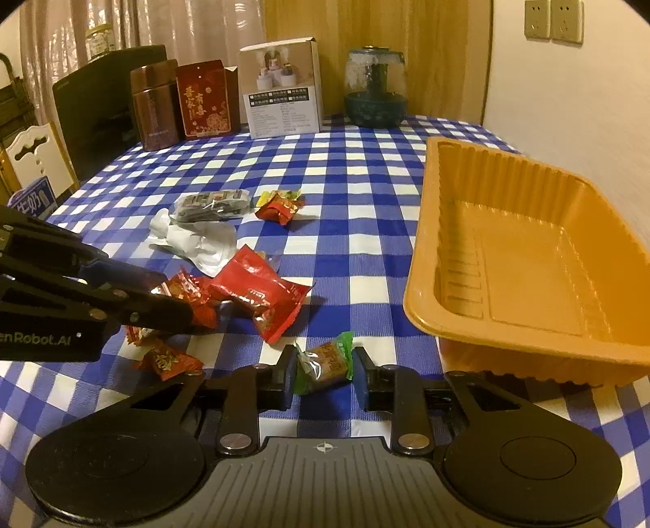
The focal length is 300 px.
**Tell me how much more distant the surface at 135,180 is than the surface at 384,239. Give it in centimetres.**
15.4

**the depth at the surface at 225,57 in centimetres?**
114.0

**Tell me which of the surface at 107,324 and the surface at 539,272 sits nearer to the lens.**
surface at 107,324

